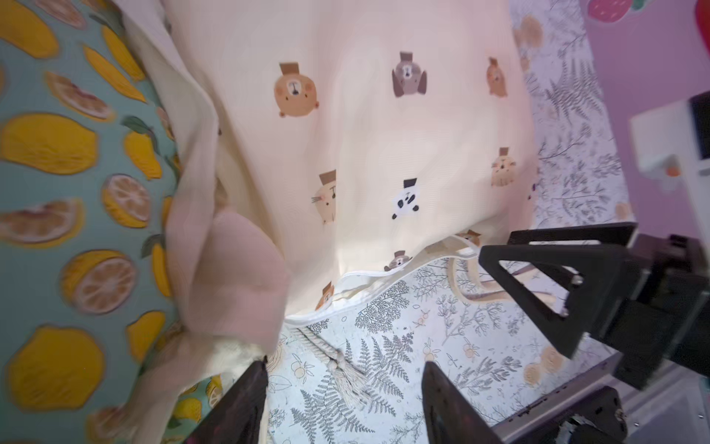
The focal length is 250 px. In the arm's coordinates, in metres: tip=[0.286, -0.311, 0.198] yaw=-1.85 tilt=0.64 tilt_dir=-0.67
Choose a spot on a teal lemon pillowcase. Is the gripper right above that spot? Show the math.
Teal lemon pillowcase: pixel (57, 192)
Spot straight below the gripper: (313, 315)
Offset right in the picture ≈ -0.095 m
Offset up in the picture ≈ 0.060 m
Picture right, in the arm's axes = (cos(yaw), sin(yaw)) = (cos(-1.85), sin(-1.85)) = (-0.276, -0.961)
Picture up, in the arm's axes = (-sin(yaw), cos(yaw)) = (0.961, -0.276)
Move = offset right × picture right + offset up × picture up = -0.095 × (-0.276, -0.961) + 0.060 × (0.961, -0.276) = (0.084, 0.075) m
New position = tip + move = (0.286, -0.311) + (0.084, 0.075) = (0.370, -0.236) m
Distance to move = √(0.084² + 0.075²) = 0.113 m
Lined up (within 0.02 m)? 0.113 ≥ 0.02, so no
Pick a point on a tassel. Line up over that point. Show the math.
Tassel: pixel (342, 365)
Spot straight below the gripper: (313, 315)
Offset right in the picture ≈ 0.041 m
Offset up in the picture ≈ -0.064 m
Picture right, in the arm's axes = (cos(yaw), sin(yaw)) = (cos(-1.85), sin(-1.85)) = (-0.276, -0.961)
Picture up, in the arm's axes = (-sin(yaw), cos(yaw)) = (0.961, -0.276)
Move = offset right × picture right + offset up × picture up = 0.041 × (-0.276, -0.961) + (-0.064) × (0.961, -0.276) = (-0.073, -0.022) m
New position = tip + move = (0.286, -0.311) + (-0.073, -0.022) = (0.213, -0.333) m
Distance to move = √((-0.073)² + (-0.022)²) = 0.076 m
Lined up before the move (within 0.02 m)? 0.076 ≥ 0.02, so no
